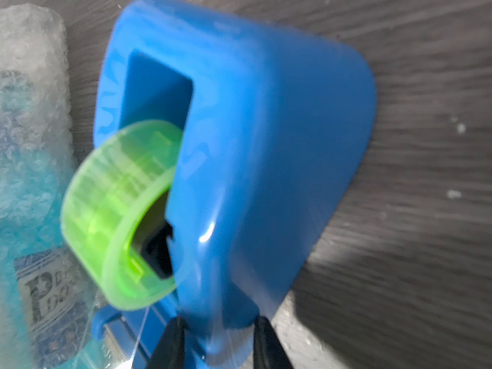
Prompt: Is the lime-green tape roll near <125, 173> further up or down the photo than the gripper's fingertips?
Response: up

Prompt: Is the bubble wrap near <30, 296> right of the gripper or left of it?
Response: left

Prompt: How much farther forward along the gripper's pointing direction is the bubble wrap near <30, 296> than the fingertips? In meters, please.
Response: 0.06 m

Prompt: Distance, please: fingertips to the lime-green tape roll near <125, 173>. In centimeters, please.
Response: 6 cm

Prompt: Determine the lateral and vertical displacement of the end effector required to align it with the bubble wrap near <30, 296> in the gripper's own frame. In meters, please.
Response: 0.12 m to the left, 0.05 m down

